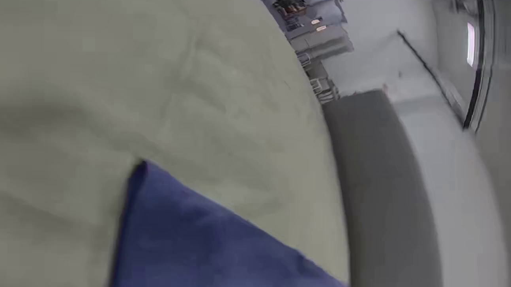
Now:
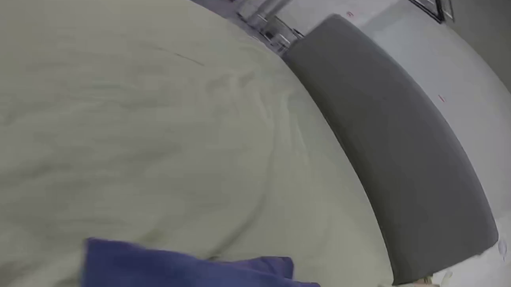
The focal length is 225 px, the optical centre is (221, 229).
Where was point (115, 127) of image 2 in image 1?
[256, 108]
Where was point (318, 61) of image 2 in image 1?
[351, 123]
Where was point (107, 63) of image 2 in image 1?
[248, 51]
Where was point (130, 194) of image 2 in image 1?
[262, 165]
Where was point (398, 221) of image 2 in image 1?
[367, 279]
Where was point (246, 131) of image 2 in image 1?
[306, 159]
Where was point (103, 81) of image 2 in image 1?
[248, 64]
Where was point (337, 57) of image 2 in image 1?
[368, 127]
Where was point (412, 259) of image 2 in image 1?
out of view
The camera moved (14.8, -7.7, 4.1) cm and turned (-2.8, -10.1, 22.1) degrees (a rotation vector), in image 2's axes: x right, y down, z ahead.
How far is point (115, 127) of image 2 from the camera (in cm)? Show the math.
In image 1: (256, 108)
Lens distortion: too large to triangulate
Depth ≈ 22.3 cm
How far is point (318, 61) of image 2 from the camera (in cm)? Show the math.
In image 1: (351, 123)
Lens distortion: too large to triangulate
Depth ≈ 96.1 cm
